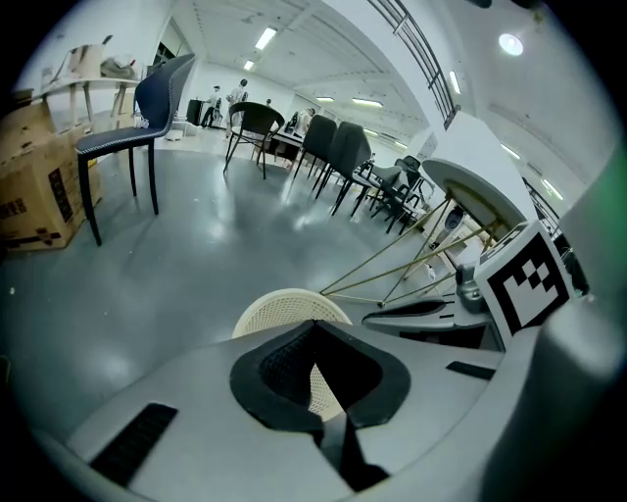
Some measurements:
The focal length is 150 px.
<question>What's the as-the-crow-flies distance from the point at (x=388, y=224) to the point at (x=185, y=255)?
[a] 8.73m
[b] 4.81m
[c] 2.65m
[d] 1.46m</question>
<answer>c</answer>
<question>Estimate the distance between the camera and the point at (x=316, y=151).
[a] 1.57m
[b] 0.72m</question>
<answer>a</answer>
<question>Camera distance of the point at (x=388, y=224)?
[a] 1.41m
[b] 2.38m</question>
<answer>b</answer>
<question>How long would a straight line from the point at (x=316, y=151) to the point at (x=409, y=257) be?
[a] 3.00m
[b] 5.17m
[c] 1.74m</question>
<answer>c</answer>
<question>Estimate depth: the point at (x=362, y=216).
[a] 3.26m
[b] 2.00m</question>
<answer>b</answer>
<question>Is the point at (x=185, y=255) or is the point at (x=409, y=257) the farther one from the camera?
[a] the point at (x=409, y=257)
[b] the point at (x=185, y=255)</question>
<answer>a</answer>
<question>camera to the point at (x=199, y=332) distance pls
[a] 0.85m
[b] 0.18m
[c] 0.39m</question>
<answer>c</answer>
